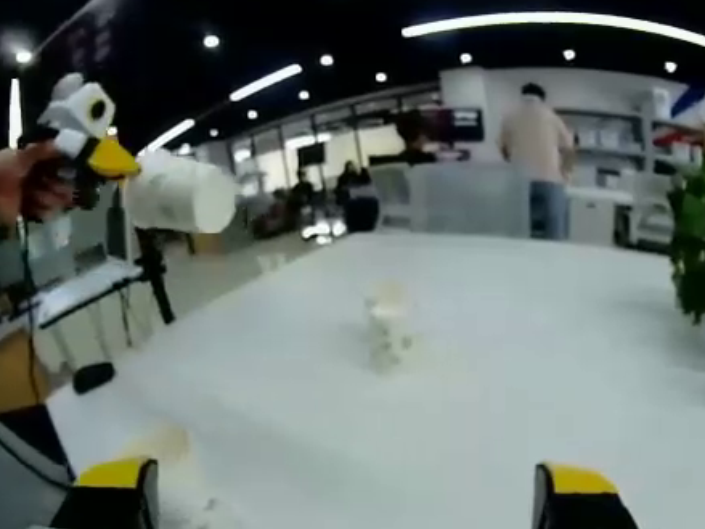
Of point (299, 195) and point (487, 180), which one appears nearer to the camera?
point (487, 180)

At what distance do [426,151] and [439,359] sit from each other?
2.203 m

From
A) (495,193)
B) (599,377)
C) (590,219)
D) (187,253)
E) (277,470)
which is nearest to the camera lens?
(277,470)

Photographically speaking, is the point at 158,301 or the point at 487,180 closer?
the point at 158,301

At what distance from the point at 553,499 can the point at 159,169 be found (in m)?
0.297

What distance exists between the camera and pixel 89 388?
457 millimetres

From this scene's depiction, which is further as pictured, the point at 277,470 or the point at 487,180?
the point at 487,180

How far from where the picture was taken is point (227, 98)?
15.532 feet

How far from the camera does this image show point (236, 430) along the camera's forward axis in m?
0.352

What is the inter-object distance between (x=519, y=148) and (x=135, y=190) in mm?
2459

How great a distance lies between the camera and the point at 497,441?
28.5 cm

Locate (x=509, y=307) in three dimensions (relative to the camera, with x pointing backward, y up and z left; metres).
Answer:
(-0.571, -0.071, -0.286)

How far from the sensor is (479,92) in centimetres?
442.5

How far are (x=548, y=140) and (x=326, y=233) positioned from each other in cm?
367.2

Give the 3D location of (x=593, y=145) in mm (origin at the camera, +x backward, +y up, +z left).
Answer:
(-3647, 1780, -3284)

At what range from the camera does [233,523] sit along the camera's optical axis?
8.78 inches

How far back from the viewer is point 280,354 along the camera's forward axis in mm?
522

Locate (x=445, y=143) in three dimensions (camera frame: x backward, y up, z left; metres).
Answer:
(-2.926, 1.125, -0.847)

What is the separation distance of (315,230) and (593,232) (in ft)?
13.264

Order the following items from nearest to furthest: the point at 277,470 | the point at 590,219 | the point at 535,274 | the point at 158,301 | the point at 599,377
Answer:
the point at 277,470 < the point at 599,377 < the point at 535,274 < the point at 158,301 < the point at 590,219

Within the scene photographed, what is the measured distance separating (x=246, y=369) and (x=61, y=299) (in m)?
0.515

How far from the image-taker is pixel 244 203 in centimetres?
547.3

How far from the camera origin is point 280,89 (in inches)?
214.70
